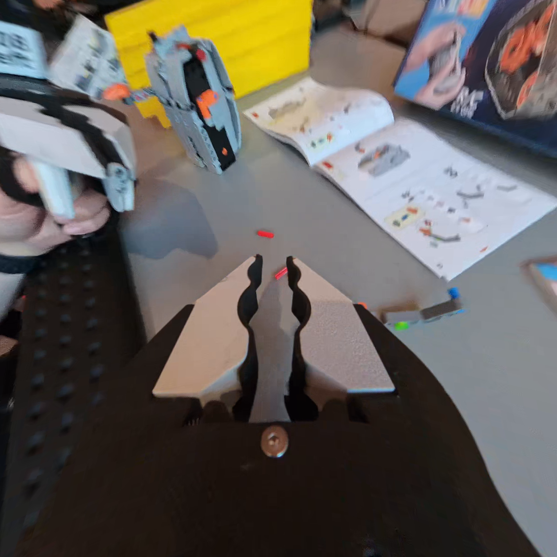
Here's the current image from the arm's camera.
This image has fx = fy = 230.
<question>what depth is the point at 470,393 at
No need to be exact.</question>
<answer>15 cm</answer>
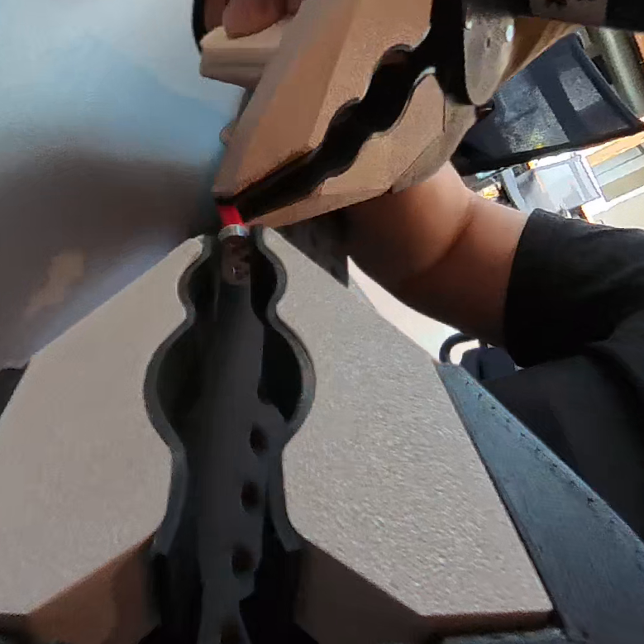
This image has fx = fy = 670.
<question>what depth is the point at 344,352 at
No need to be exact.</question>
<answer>10 cm</answer>
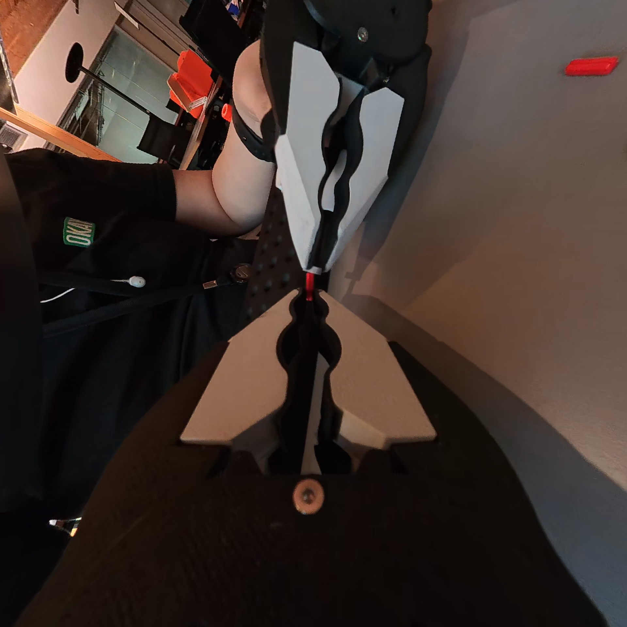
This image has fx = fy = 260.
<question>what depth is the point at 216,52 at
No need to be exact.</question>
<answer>171 cm</answer>
